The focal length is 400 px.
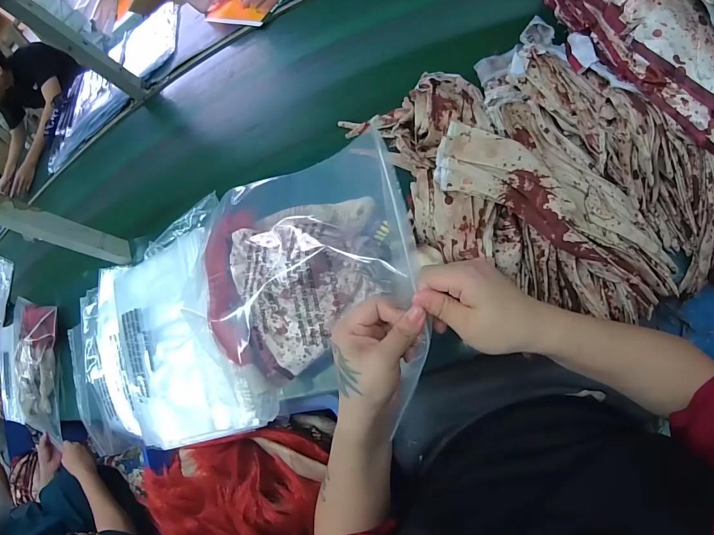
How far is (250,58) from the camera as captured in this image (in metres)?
0.706

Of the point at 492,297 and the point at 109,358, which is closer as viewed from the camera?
the point at 492,297

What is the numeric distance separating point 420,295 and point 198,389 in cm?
40.2

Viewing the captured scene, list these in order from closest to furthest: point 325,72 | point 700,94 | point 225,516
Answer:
point 700,94, point 225,516, point 325,72

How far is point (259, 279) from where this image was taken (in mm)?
460

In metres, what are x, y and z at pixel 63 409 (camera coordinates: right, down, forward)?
(-0.718, 0.358, 0.723)

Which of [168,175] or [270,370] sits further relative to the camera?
[168,175]

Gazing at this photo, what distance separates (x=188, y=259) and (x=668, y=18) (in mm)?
730

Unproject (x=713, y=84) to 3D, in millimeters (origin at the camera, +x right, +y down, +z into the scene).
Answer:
(372, -185, 249)

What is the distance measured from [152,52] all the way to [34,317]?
75.1cm

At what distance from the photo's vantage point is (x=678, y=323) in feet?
2.980

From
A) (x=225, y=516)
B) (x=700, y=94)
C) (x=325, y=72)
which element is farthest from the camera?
(x=325, y=72)

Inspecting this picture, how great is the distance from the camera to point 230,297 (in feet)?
1.567

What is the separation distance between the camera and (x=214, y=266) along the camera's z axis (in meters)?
0.506

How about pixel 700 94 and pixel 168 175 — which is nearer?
pixel 700 94

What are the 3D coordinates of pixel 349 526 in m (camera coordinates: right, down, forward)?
(-0.011, 0.290, 0.373)

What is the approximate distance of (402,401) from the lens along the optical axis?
359mm

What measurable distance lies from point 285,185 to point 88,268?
612mm

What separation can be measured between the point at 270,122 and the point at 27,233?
0.472 meters

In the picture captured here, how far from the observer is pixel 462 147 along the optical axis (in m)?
0.425

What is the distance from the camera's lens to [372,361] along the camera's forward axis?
0.323 metres

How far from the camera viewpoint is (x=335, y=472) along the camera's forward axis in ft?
1.218

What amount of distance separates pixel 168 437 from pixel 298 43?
75.3 cm
